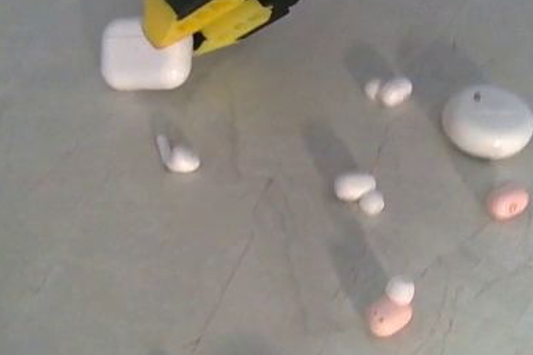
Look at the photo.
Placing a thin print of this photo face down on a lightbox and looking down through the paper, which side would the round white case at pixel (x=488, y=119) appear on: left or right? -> left
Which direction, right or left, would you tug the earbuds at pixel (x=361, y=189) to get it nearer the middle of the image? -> left
